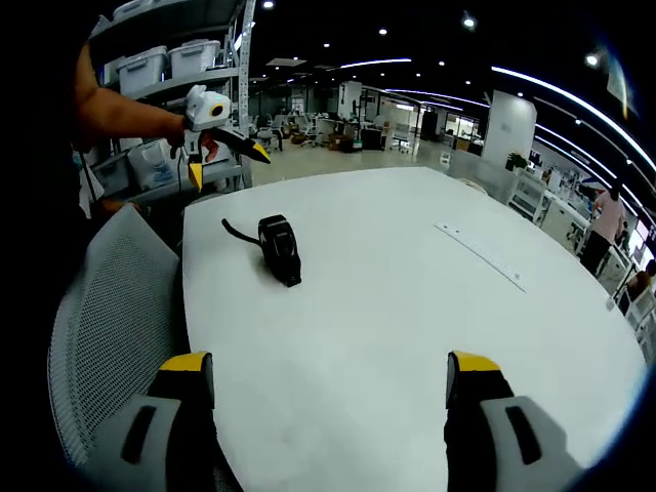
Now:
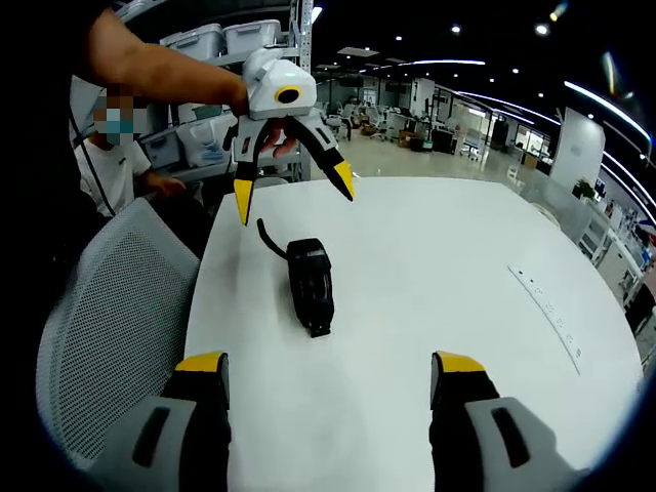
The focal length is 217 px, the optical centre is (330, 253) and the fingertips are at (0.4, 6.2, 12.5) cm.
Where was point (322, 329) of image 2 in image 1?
[294, 279]
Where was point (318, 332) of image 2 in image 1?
[292, 281]
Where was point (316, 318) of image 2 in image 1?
[288, 271]
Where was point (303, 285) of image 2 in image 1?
[277, 246]
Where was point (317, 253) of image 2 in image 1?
[282, 221]
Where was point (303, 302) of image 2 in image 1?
[278, 261]
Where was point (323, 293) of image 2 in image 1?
[291, 249]
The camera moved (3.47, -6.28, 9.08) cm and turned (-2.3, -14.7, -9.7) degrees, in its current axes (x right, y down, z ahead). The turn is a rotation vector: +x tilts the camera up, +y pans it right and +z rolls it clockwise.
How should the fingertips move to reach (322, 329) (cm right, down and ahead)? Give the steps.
Same point in image 1: (294, 279)
Lens distortion: small
With the camera's turn undone = (294, 279) rotated by (2.3, 14.7, 9.7) degrees = (347, 268)
Shift in y = 268 - 329 = -61 px
Pixels from centre = 268 - 253 = 15 px
Depth = (focal length * move down - pixels from centre * move ahead) / shift = (217 * (-6.28) - 15 * 9.08) / (-61) = (-1362.76 - 136.2) / (-61) = -1498.96 / (-61) = 24.6 cm
Right of the camera ≈ -1.0 cm
Down from the camera ≈ 9.0 cm
From the fingertips = (right, down, depth) - fingertips = (-1.0, 9.0, 24.6) - (0.4, 6.2, 12.5) = (-1.4, 2.8, 12.1) cm
Would the fingertips close on that exact spot? no
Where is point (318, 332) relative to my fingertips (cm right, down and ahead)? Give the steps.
Same point in image 1: (292, 281)
Lens distortion: small
With the camera's turn undone = (292, 281) rotated by (2.3, 14.7, 9.7) degrees = (345, 270)
Shift in y = 270 - 332 = -62 px
Pixels from centre = 270 - 253 = 17 px
Depth = (focal length * move down - pixels from centre * move ahead) / shift = (217 * (-6.28) - 17 * 9.08) / (-62) = (-1362.76 - 154.36) / (-62) = -1517.12 / (-62) = 24.5 cm
Right of the camera ≈ -1.5 cm
Down from the camera ≈ 9.3 cm
From the fingertips = (right, down, depth) - fingertips = (-1.5, 9.3, 24.5) - (0.4, 6.2, 12.5) = (-1.9, 3.1, 12.0) cm
Would the fingertips close on that exact spot? no
